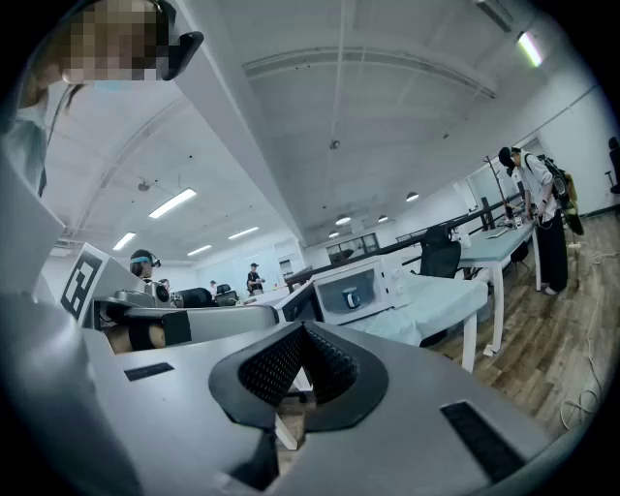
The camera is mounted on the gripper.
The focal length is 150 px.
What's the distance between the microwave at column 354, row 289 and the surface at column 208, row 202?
13.7 feet
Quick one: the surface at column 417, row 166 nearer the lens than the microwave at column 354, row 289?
No.
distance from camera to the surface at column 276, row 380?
0.2 feet.
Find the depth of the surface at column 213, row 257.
17.3 feet.
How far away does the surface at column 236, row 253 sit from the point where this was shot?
It's 17.7 feet away.
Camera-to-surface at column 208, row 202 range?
Approximately 11.0 feet.
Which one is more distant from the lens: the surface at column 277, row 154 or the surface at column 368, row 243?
That would be the surface at column 368, row 243.
